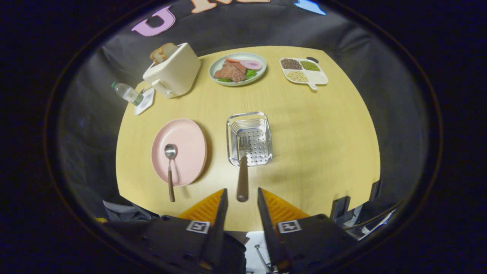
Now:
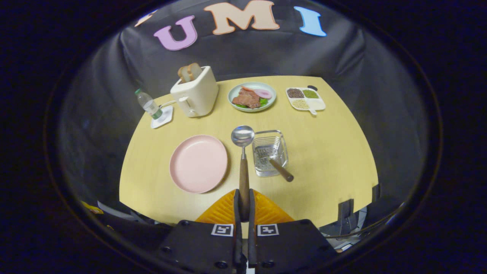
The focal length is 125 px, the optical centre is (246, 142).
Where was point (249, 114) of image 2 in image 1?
[234, 89]
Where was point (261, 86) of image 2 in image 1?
[249, 57]
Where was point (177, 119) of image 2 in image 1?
[158, 101]
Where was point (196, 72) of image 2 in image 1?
[170, 52]
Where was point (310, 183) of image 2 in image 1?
[303, 176]
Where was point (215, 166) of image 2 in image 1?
[194, 154]
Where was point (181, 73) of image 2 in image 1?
[153, 56]
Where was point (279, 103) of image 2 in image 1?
[270, 75]
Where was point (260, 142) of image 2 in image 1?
[242, 125]
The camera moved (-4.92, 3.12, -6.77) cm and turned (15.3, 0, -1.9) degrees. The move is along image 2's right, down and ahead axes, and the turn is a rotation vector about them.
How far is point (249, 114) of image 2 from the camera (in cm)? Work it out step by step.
In image 1: (234, 89)
Lens distortion: too large to triangulate
Estimated depth ≈ 48.1 cm
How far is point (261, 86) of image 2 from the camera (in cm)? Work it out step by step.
In image 1: (249, 57)
Lens distortion: too large to triangulate
Estimated depth ≈ 55.3 cm
